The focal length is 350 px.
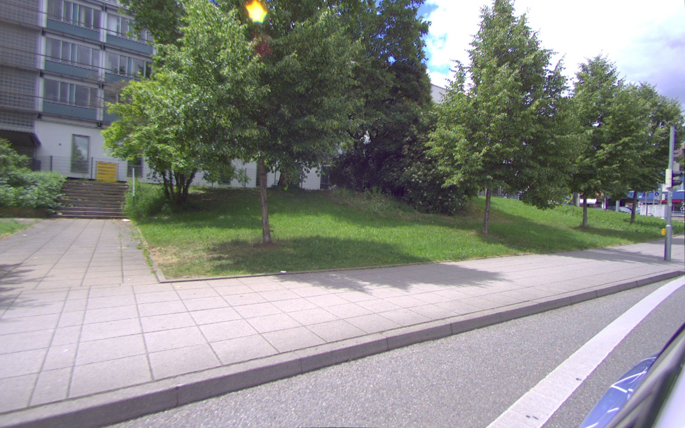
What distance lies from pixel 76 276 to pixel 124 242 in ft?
13.6

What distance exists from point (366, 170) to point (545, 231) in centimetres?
1120

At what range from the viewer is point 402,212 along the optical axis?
17.7 m

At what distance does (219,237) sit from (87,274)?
175 inches

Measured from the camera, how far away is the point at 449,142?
517 inches

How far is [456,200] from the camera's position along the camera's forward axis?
18754 millimetres

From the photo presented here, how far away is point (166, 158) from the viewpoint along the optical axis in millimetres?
12148

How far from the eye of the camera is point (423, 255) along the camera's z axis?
891cm

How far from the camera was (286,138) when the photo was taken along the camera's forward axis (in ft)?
27.8

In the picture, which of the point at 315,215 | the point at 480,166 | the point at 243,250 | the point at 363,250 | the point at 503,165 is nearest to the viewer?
the point at 243,250

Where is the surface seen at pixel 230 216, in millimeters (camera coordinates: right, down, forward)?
(-4262, 239, 14001)

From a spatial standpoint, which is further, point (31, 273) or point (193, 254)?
point (193, 254)

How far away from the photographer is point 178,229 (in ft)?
35.4

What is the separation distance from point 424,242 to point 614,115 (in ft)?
45.3

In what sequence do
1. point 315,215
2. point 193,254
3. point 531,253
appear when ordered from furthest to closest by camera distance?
point 315,215 → point 531,253 → point 193,254

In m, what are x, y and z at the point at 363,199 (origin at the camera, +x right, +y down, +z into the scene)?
(1.36, -0.55, 19.28)

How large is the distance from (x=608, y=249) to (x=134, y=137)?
1717 cm

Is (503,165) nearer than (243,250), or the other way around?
(243,250)

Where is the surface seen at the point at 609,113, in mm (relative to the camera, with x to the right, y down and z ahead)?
(13694, -4699, 17854)

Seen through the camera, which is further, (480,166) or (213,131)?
(480,166)

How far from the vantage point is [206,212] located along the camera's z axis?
15.2 metres

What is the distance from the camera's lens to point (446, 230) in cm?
1333

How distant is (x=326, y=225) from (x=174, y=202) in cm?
738
